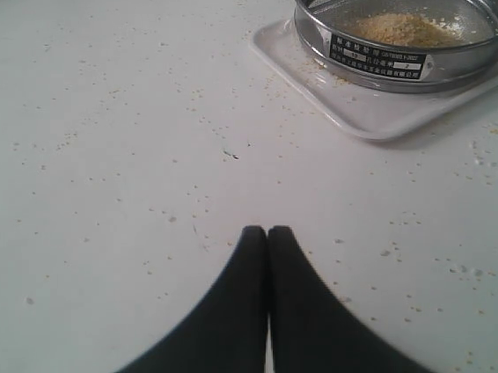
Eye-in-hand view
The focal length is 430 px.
<question>In a straight line, how far is the small dark label seen at (376, 61) from the fingertips? Measure in inches.</question>
<answer>10.0 in</answer>
<question>Measure the sideways offset of the white tray seen at (369, 113) from the jaws. Measure in inches.</question>
<answer>3.4 in right</answer>
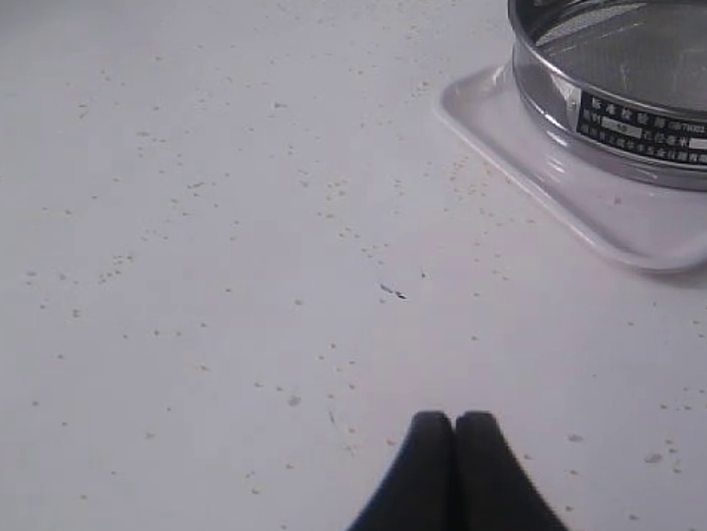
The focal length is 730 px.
<question>In a straight line, how far is the white tray seen at (646, 228) from the fingertips? Measure in inches.</question>
<answer>9.7 in</answer>
<question>Measure the sideways offset of the sieve seen at (686, 66) from the jaws. Measure in inches.</question>
<answer>5.5 in right</answer>
